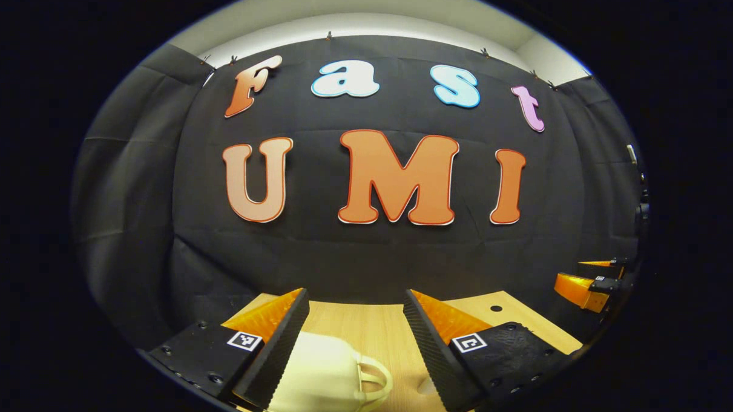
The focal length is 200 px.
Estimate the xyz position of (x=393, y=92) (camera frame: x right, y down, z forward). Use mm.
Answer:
(94, -426, 536)

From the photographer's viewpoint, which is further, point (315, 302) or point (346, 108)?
point (315, 302)

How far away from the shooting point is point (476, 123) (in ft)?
1.735

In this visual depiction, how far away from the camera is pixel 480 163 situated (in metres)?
0.551

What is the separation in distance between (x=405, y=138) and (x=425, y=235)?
0.362 meters

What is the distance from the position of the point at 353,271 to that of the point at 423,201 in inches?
14.34

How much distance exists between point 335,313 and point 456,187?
2.145 ft

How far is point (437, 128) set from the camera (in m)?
0.553

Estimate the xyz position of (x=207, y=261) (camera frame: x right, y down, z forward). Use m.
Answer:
(-0.708, 0.275, 0.613)

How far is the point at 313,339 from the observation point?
0.369 metres

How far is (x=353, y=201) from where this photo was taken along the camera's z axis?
1.962 feet

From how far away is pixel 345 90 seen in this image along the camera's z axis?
53.4 centimetres

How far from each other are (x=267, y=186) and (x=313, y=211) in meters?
0.190

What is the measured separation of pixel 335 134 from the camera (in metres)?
0.563

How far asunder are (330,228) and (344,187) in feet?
0.527

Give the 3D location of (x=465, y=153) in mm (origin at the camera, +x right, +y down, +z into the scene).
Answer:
(325, -197, 553)

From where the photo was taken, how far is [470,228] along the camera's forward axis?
23.12 inches

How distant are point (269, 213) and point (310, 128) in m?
0.353

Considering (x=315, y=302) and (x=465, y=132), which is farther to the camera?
(x=315, y=302)

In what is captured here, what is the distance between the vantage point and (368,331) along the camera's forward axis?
1.608ft
